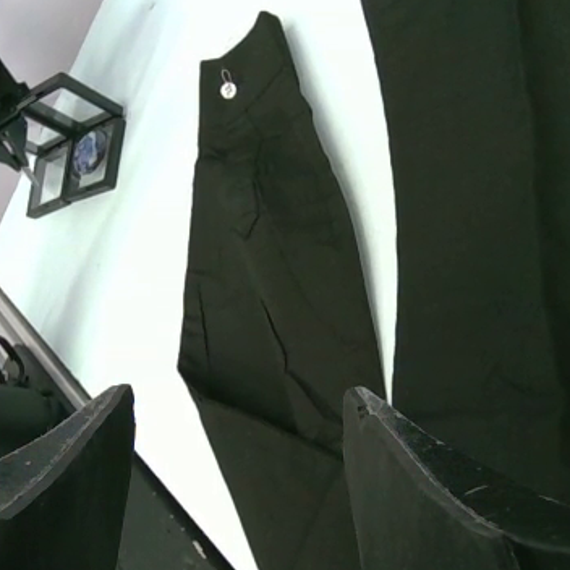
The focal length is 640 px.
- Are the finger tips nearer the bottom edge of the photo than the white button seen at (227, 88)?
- Yes.
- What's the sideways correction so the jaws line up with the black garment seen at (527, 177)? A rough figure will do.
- With respect to the gripper tips, the lateral displacement of the black garment seen at (527, 177) is 14 cm right.
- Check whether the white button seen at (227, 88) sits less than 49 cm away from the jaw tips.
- Yes
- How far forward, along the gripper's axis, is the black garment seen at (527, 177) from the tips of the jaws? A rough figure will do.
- The forward distance from the fingertips along the approach axis to the black garment seen at (527, 177) is 18 cm.
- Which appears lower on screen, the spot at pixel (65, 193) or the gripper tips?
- In the image, the gripper tips appear lower than the spot at pixel (65, 193).
